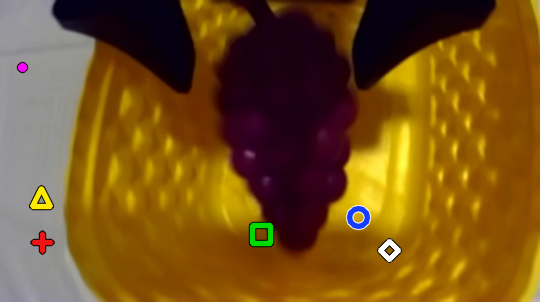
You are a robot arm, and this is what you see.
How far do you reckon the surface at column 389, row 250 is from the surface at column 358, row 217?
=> ~0.028 metres
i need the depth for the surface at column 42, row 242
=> ~0.220 metres
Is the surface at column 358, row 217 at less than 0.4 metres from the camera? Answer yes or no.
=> yes
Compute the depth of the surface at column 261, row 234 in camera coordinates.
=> ~0.177 metres
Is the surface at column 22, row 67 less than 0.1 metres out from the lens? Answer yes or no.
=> no
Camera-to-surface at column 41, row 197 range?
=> ~0.224 metres
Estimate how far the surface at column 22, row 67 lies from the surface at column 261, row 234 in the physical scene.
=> ~0.292 metres
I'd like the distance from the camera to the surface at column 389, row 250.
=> ~0.168 metres
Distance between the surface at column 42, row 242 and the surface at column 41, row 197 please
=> ~0.041 metres
